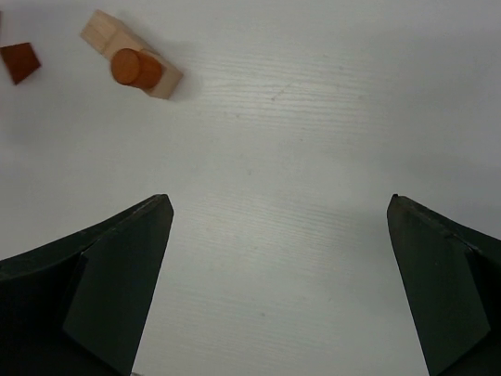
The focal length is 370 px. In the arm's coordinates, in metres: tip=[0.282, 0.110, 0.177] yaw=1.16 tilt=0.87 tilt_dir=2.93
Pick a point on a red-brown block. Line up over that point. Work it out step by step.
Red-brown block: at (19, 58)
Where the gripper would land: (325, 173)
Gap right in the picture ≈ -0.307 m
Gap up in the picture ≈ 0.116 m
Picture right, in the arm's axes = (cos(yaw), sin(yaw)) = (cos(1.16), sin(1.16)) = (0.399, 0.917)
Picture up, in the arm's axes = (-sin(yaw), cos(yaw)) = (-0.917, 0.399)
Move = gap right × picture right + gap up × picture up = -0.307 × (0.399, 0.917) + 0.116 × (-0.917, 0.399) = (-0.229, -0.235) m
Goal = tip + move = (0.282, 0.110) + (-0.229, -0.235) = (0.053, -0.125) m
Distance to move = √((-0.229)² + (-0.235)²) = 0.328 m
Lined up to begin with (within 0.02 m)? 0.328 ≥ 0.02, so no
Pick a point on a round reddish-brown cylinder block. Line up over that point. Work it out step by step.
Round reddish-brown cylinder block: at (134, 69)
Where the gripper would land: (325, 173)
Gap right in the picture ≈ -0.140 m
Gap up in the picture ≈ 0.085 m
Picture right, in the arm's axes = (cos(yaw), sin(yaw)) = (cos(1.16), sin(1.16)) = (0.399, 0.917)
Picture up, in the arm's axes = (-sin(yaw), cos(yaw)) = (-0.917, 0.399)
Move = gap right × picture right + gap up × picture up = -0.140 × (0.399, 0.917) + 0.085 × (-0.917, 0.399) = (-0.134, -0.094) m
Goal = tip + move = (0.282, 0.110) + (-0.134, -0.094) = (0.148, 0.016) m
Distance to move = √((-0.134)² + (-0.094)²) = 0.164 m
Lined up to begin with (within 0.02 m)? 0.164 ≥ 0.02, so no
